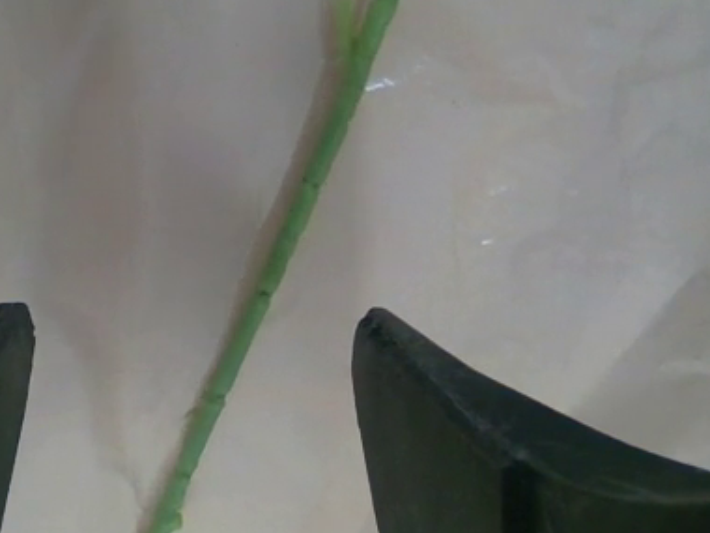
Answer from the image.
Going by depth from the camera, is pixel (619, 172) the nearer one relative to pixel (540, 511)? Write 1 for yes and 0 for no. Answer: 0
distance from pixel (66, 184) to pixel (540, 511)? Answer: 120 mm
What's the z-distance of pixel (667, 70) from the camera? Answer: 189 mm
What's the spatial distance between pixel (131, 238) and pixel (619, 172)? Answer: 110 mm
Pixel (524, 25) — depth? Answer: 177 mm
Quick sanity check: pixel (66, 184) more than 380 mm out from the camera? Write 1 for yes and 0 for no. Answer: 0
